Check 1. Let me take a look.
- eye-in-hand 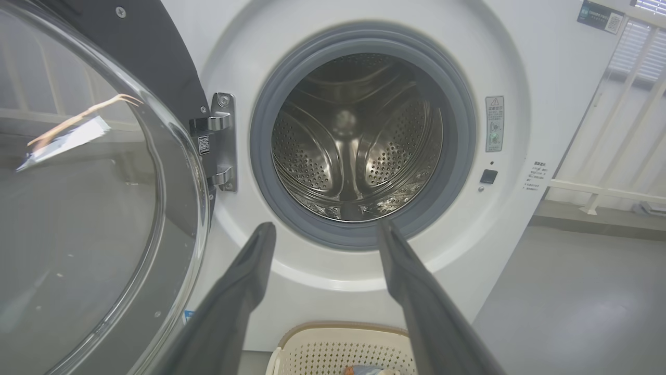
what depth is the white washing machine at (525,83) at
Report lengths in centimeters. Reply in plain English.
The white washing machine at (525,83) appears at a camera distance of 32.6 cm.
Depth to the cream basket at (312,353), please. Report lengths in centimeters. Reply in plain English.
The image puts the cream basket at (312,353) at a depth of 50.0 cm.
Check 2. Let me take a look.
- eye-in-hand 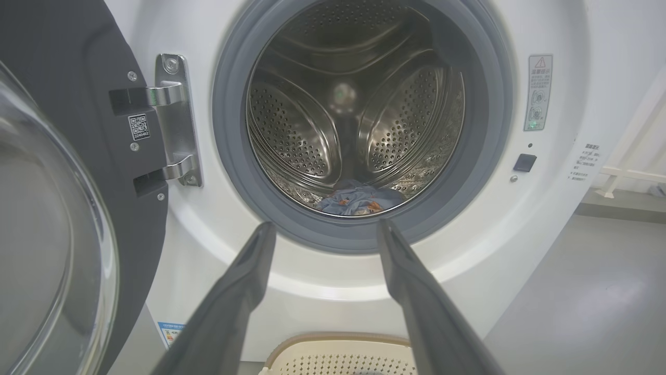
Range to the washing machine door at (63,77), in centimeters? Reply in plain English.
From the lens, the washing machine door at (63,77) is about 15.1 cm away.
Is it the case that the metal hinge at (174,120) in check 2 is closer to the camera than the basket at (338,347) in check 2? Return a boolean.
True
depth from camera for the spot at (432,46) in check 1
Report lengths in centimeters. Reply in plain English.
The distance from the camera to the spot at (432,46) in check 1 is 31.9 cm.
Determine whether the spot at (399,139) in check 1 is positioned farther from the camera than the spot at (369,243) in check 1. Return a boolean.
True
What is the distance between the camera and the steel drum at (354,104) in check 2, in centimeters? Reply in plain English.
In camera coordinates, the steel drum at (354,104) in check 2 has a depth of 60.6 cm.
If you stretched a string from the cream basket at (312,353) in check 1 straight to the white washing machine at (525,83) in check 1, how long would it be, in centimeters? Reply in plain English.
Between the cream basket at (312,353) in check 1 and the white washing machine at (525,83) in check 1, the distance is 57.5 cm.
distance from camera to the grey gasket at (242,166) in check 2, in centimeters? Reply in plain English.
Along the camera's viewing axis, the grey gasket at (242,166) in check 2 is 29.7 cm out.
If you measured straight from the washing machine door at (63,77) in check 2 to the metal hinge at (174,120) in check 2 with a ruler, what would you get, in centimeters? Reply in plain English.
In the real scene, the washing machine door at (63,77) in check 2 and the metal hinge at (174,120) in check 2 are separated by 10.8 cm, point to point.
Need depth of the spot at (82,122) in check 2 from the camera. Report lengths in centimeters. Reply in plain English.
Looking through the camera, the spot at (82,122) in check 2 is about 16.9 cm away.
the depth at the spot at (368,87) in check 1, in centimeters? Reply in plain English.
The distance between the camera and the spot at (368,87) in check 1 comes out to 65.6 cm.
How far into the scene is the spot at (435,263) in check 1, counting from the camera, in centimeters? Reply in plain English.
The distance between the lens and the spot at (435,263) in check 1 is 46.0 cm.
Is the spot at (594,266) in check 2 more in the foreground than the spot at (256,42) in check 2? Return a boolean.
False
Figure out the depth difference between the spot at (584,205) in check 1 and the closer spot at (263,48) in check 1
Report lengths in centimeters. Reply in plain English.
Seen from the camera, the spot at (584,205) in check 1 lies further off than the spot at (263,48) in check 1 by about 119.3 cm.
